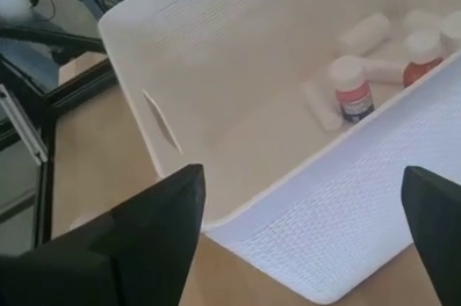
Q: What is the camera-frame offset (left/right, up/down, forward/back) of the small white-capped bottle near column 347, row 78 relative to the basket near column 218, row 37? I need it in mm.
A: right 143; down 55; back 49
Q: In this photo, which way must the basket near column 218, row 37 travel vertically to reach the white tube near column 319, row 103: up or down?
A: down
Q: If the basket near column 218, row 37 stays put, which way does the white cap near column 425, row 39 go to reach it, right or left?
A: left
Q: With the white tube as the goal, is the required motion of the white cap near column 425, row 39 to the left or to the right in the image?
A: left
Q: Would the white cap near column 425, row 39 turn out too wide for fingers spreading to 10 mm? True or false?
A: True.
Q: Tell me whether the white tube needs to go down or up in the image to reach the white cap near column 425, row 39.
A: up
